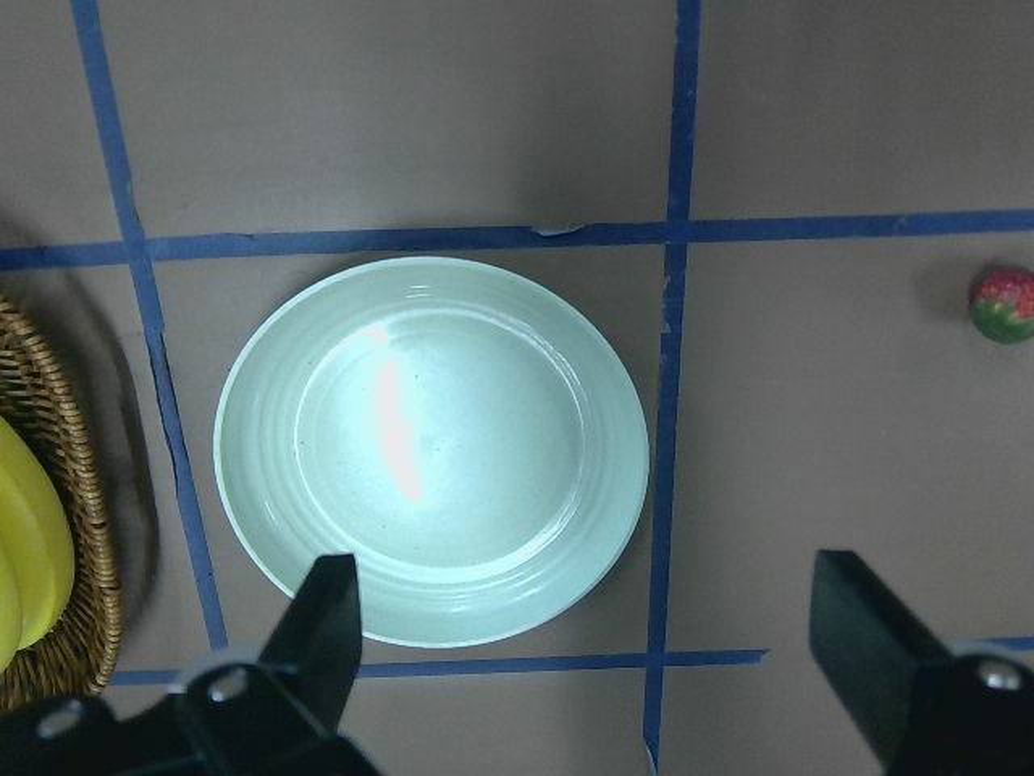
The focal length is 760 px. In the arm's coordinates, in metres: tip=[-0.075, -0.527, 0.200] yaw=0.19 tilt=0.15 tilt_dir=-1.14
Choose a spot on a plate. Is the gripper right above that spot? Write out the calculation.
Plate: at (428, 419)
Going straight down, the gripper lands at: (548, 329)
Error right in the picture ≈ -0.057 m
Error up in the picture ≈ -0.045 m
Picture right, in the arm's axes = (cos(yaw), sin(yaw)) = (cos(0.19), sin(0.19)) = (0.982, 0.189)
Picture up, in the arm's axes = (-sin(yaw), cos(yaw)) = (-0.189, 0.982)
Move = error right · picture right + error up · picture up = -0.057 · (0.982, 0.189) + (-0.045) · (-0.189, 0.982) = (-0.047, -0.055) m
Target = tip + move = (-0.075, -0.527) + (-0.047, -0.055) = (-0.122, -0.582) m
Distance to move = √((-0.047)² + (-0.055)²) = 0.072 m
Lined up (within 0.02 m)? 0.072 ≥ 0.02, so no
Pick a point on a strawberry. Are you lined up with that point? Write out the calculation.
Strawberry: at (1004, 295)
Going straight down, the gripper lands at: (548, 329)
Error right in the picture ≈ 0.197 m
Error up in the picture ≈ 0.011 m
Picture right, in the arm's axes = (cos(yaw), sin(yaw)) = (cos(0.19), sin(0.19)) = (0.982, 0.189)
Picture up, in the arm's axes = (-sin(yaw), cos(yaw)) = (-0.189, 0.982)
Move = error right · picture right + error up · picture up = 0.197 · (0.982, 0.189) + 0.011 · (-0.189, 0.982) = (0.191, 0.048) m
Target = tip + move = (-0.075, -0.527) + (0.191, 0.048) = (0.116, -0.479) m
Distance to move = √(0.191² + 0.048²) = 0.197 m
Lined up (within 0.02 m)? 0.197 ≥ 0.02, so no
